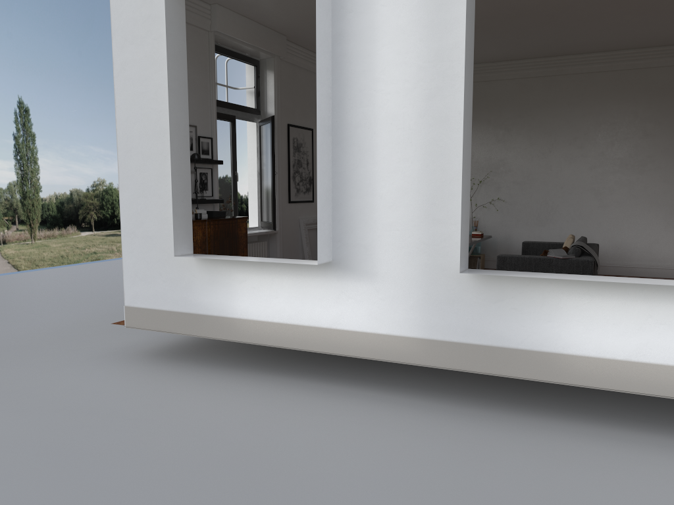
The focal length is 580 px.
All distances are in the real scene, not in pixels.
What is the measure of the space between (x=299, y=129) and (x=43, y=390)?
6.07 meters

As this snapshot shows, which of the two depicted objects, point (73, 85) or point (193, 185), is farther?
point (73, 85)

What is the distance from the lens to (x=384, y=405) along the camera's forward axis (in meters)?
5.31

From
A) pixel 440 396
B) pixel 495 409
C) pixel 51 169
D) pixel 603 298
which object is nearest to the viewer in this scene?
pixel 603 298

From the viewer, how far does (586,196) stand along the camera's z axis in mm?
10773

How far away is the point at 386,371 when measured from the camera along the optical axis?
6.29m

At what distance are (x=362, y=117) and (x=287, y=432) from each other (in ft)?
9.13

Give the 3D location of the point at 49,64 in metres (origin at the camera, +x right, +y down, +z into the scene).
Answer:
(-4.64, -3.23, 9.41)

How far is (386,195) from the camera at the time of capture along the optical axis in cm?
517

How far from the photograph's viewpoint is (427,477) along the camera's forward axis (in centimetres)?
397

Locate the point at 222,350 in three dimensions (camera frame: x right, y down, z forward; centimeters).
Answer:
(-141, 104, 717)

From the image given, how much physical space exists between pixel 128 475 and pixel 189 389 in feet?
5.72

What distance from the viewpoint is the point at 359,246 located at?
5.34 m

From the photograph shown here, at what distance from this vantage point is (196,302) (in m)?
6.23

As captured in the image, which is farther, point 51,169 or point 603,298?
point 51,169

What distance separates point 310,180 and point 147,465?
7.10 m

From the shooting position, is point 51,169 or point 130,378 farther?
point 51,169

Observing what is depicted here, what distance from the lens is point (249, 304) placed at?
5.94 meters

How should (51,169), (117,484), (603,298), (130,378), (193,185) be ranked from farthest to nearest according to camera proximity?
(51,169), (193,185), (130,378), (603,298), (117,484)

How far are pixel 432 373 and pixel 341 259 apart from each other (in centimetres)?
175

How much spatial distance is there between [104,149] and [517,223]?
7842mm

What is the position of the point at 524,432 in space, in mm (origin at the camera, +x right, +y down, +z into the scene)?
(1506, 1350, 4692)

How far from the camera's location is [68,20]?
9684 millimetres
